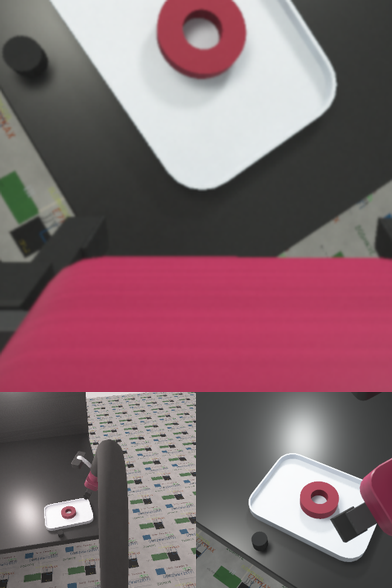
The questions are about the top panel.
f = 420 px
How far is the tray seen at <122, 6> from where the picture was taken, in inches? It's roughly 12.9 in from the lens.
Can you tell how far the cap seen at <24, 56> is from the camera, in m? The cap seen at <24, 56> sits about 0.306 m away.
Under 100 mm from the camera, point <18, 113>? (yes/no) no
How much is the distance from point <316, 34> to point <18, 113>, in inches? 10.1 in or so.
